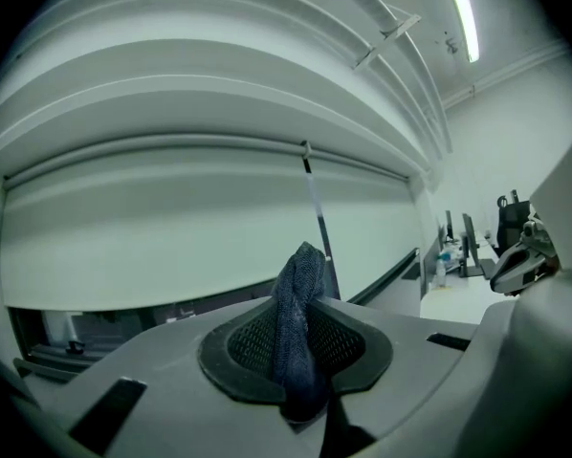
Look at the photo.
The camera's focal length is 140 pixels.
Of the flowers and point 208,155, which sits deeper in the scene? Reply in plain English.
I don't see any flowers in this image.
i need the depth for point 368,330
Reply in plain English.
The distance between the camera and point 368,330 comes out to 5.7 cm.
